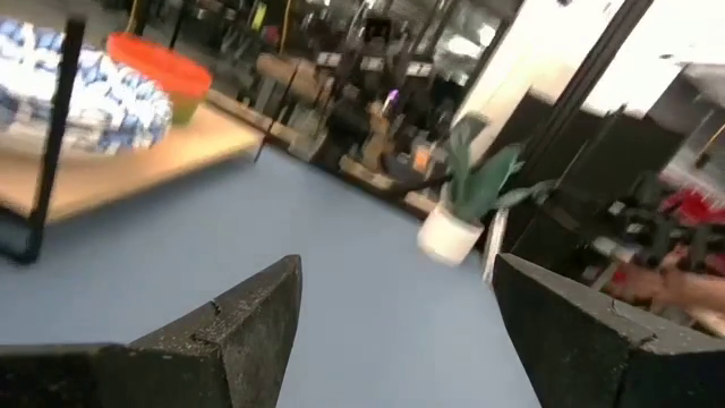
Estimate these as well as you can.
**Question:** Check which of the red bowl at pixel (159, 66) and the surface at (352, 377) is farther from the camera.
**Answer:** red bowl at pixel (159, 66)

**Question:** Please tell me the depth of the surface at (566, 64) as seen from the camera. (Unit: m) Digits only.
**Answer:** 3.131

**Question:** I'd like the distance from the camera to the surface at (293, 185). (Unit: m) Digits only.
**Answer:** 0.630

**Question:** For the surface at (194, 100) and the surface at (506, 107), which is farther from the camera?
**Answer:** surface at (506, 107)

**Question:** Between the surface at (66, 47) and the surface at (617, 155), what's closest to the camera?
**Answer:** surface at (66, 47)

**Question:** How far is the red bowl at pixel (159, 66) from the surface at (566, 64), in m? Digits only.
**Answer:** 3.494

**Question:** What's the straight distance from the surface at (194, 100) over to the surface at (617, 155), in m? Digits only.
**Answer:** 1.639

